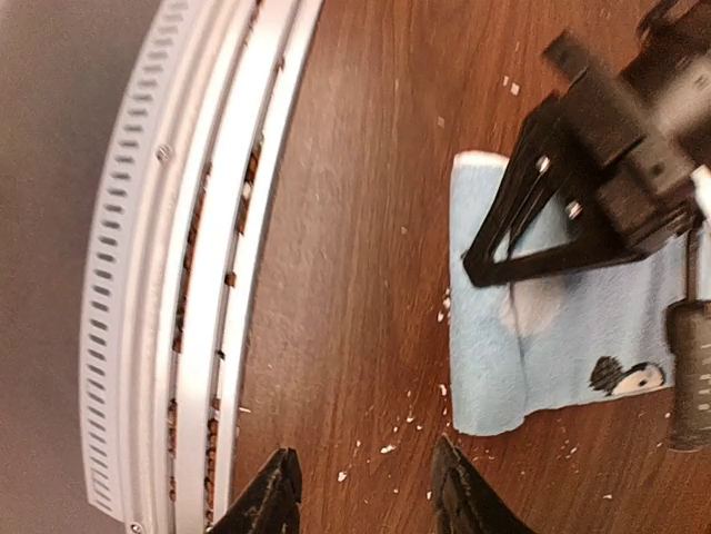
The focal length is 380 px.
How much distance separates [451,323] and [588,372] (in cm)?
8.1

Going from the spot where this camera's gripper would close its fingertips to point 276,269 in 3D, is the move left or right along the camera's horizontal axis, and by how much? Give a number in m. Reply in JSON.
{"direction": "left", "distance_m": 0.048}

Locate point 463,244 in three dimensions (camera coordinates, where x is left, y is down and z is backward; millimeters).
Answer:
(-48, -10, -171)

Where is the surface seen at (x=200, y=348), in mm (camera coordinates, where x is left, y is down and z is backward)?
(94, 49, -205)

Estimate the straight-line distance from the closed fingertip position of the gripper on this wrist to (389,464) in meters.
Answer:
0.119

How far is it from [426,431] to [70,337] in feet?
0.818

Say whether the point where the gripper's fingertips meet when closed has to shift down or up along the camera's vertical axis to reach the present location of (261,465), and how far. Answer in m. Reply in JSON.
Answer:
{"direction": "down", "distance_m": 0.067}

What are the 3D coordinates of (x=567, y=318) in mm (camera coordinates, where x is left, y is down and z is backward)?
(-102, 27, -167)

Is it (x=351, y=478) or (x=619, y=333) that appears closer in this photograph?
(x=619, y=333)

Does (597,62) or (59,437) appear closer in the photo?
(597,62)

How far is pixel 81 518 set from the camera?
21.1 cm

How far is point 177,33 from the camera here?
0.210 metres

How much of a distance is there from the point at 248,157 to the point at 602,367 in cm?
22.8

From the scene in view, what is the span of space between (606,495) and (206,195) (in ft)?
1.049

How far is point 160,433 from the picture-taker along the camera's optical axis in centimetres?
20.6

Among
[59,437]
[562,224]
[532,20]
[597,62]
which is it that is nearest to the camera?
[597,62]

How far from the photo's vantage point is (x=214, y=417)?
0.679ft

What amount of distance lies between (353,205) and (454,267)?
63mm

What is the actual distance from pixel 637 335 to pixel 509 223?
0.340 feet

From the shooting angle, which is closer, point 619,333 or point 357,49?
point 619,333

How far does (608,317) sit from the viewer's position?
166mm

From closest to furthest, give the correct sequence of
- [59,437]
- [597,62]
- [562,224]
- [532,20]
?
[597,62]
[562,224]
[532,20]
[59,437]

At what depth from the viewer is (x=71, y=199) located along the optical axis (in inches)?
8.42

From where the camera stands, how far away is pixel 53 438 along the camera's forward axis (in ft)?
0.704

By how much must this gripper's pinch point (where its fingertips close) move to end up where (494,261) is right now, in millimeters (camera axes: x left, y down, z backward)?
(-56, -56, -64)

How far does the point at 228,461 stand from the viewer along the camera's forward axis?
0.665 ft

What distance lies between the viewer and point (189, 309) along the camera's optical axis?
205 millimetres
